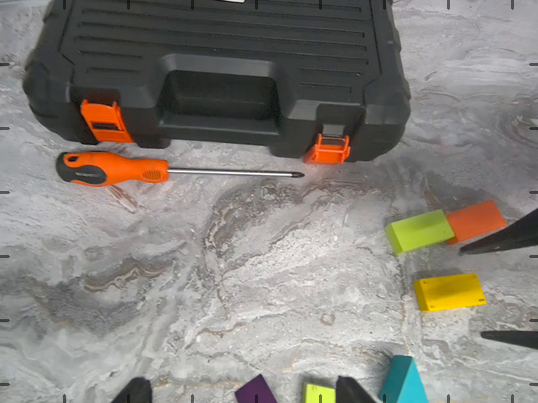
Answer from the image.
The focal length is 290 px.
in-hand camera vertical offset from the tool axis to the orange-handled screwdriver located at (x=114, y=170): up by 9mm
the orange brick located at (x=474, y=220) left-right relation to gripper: right
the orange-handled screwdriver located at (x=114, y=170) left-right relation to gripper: left
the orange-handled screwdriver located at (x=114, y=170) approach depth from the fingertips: 225mm
